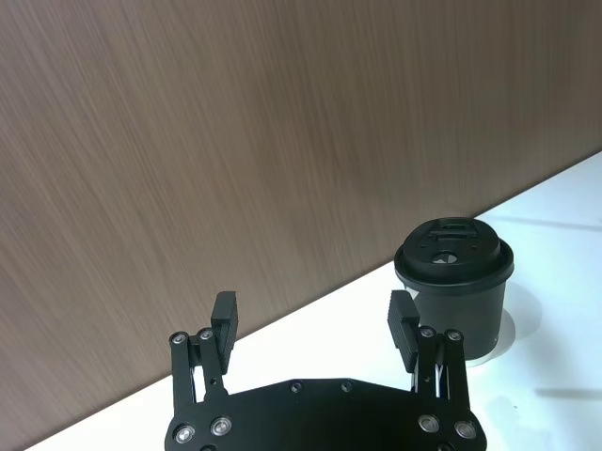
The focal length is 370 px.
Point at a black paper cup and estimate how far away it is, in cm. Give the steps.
Location: (454, 260)
Endpoints: (407, 236), (502, 311)
Span in pixels = √((502 - 407)² + (311 - 236)²) = 121 px
Actual span ≈ 9.1 cm
Depth = focal length × actual span / span in pixels = 370 × 9.1 / 121 = 27.8 cm
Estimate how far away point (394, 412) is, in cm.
11.8
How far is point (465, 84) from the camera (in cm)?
45.2
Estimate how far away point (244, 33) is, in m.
0.330
